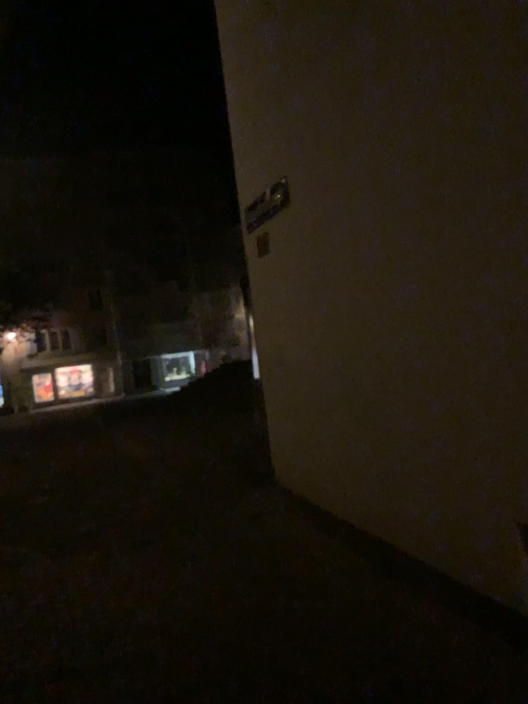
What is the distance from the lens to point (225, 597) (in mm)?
3424

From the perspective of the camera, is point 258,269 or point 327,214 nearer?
point 327,214

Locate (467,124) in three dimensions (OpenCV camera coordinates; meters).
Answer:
(0.85, -0.92, 2.47)

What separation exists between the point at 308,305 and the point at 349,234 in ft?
2.53

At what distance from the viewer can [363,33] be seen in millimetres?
3100

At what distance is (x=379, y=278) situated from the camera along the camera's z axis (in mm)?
3242

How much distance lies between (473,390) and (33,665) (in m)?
2.55

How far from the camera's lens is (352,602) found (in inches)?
124

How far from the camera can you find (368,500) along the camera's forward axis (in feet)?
11.9

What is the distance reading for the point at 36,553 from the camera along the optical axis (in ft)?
15.4

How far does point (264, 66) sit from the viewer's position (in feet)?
14.1

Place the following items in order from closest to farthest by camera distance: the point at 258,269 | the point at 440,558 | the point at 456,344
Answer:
1. the point at 456,344
2. the point at 440,558
3. the point at 258,269

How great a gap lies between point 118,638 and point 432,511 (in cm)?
178

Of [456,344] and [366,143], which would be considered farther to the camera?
[366,143]

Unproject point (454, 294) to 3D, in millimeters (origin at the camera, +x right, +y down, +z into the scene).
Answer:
(871, -228, 2705)

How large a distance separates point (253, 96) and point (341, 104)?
57.9 inches

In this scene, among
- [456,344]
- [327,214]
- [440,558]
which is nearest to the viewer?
[456,344]

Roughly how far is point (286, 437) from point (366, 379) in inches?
57.7

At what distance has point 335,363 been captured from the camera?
383cm

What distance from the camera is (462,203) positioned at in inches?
101

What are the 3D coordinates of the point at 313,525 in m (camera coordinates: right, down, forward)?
(0.37, 1.33, 4.35)

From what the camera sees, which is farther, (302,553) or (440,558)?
(302,553)

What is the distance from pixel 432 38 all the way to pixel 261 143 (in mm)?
2097
